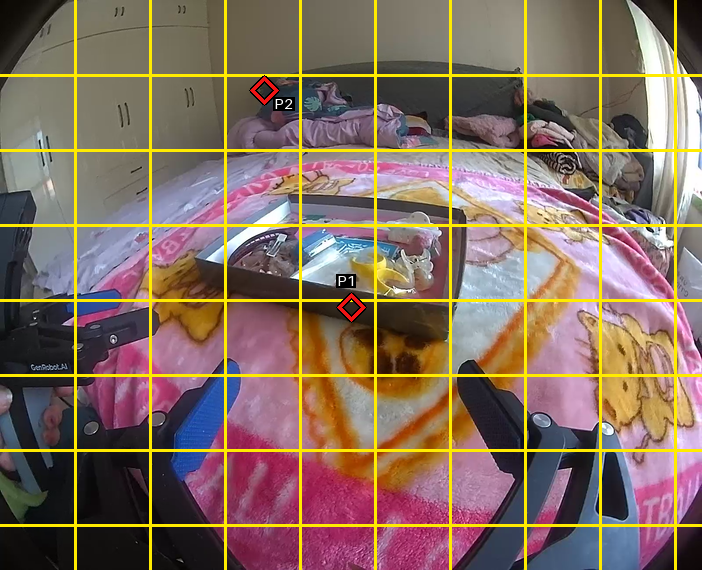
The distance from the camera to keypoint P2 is 1.798 meters.
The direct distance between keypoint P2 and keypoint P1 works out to 2.447 meters.
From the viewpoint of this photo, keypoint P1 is 0.235 meters away.
